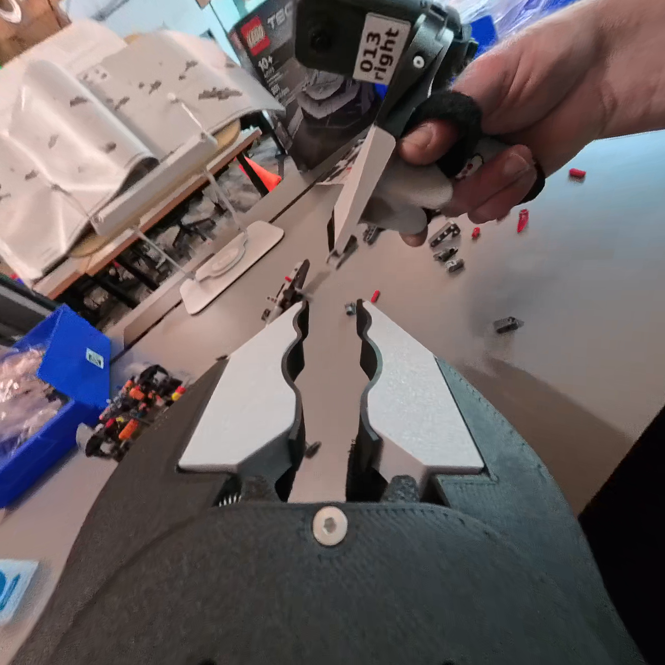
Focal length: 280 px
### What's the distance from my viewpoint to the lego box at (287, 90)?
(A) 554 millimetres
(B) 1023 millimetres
A

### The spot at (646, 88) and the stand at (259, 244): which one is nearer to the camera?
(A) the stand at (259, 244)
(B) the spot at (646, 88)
B

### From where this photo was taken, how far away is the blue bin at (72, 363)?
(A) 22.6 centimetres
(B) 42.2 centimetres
B

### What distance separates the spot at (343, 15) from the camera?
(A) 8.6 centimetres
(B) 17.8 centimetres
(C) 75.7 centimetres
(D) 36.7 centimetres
B

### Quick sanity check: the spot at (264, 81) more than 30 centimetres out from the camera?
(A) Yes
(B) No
A

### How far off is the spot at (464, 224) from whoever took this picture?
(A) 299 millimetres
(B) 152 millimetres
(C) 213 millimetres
A

